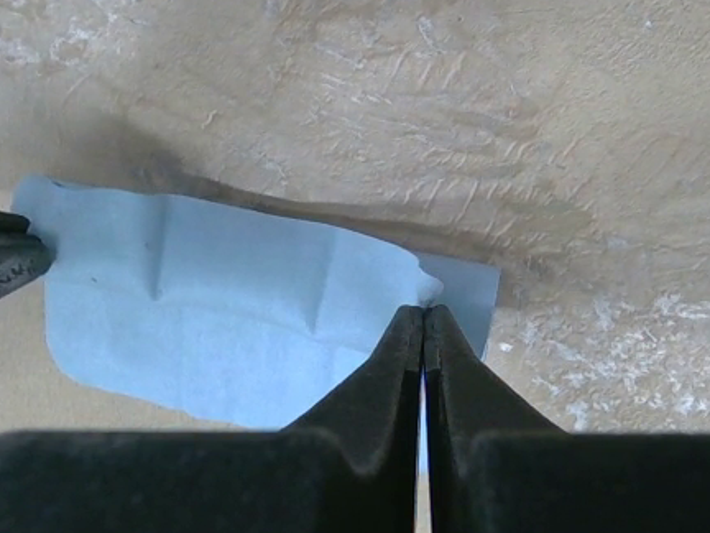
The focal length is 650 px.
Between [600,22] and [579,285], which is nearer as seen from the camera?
[600,22]

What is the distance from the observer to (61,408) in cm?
22.8

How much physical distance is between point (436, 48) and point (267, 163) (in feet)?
0.181

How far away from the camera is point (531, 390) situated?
0.578 ft

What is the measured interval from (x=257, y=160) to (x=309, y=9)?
0.042m

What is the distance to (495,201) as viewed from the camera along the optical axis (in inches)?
6.39

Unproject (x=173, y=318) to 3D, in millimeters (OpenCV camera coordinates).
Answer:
(-53, 15, 196)

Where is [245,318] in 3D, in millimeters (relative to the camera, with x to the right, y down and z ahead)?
(-30, 14, 183)

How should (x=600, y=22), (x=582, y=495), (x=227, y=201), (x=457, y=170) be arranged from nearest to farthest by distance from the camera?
(x=582, y=495), (x=600, y=22), (x=457, y=170), (x=227, y=201)

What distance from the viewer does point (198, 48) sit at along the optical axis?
173 mm

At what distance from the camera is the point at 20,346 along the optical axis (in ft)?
0.735

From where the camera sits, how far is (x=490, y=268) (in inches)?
6.48

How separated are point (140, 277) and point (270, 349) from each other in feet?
0.134

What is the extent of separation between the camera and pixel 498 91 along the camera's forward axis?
0.153 m

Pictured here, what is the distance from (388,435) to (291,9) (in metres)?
0.121

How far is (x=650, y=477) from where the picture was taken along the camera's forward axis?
0.032m

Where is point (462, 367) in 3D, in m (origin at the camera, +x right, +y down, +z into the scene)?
(0.017, 0.016, 0.103)

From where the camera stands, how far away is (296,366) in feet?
0.630

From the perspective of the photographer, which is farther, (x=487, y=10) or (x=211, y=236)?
(x=211, y=236)

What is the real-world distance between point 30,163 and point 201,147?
0.056 meters

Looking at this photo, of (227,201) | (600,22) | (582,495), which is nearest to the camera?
(582,495)

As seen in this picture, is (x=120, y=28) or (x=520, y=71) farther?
(x=120, y=28)

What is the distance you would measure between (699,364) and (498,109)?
0.277 feet
